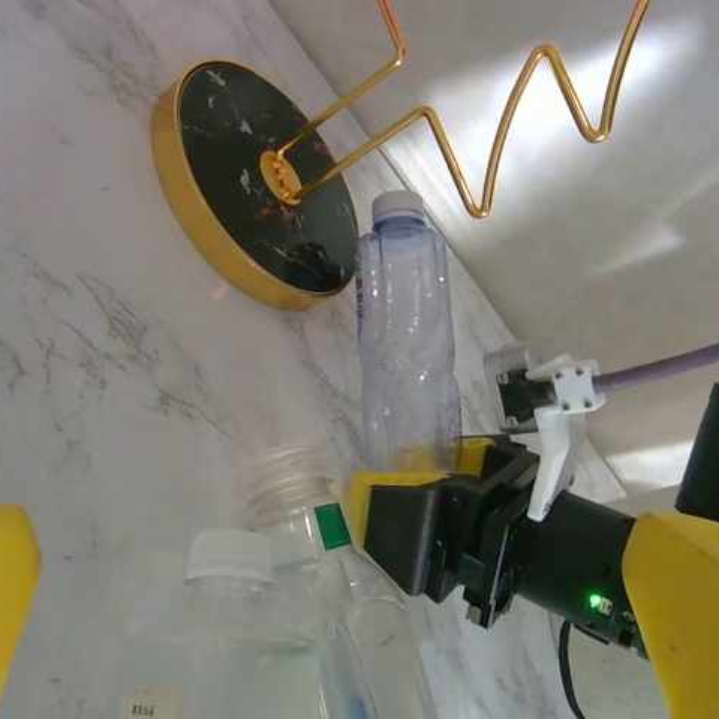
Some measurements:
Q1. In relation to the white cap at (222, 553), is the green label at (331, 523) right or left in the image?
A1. Right.

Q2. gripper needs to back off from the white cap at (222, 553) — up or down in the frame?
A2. Up.

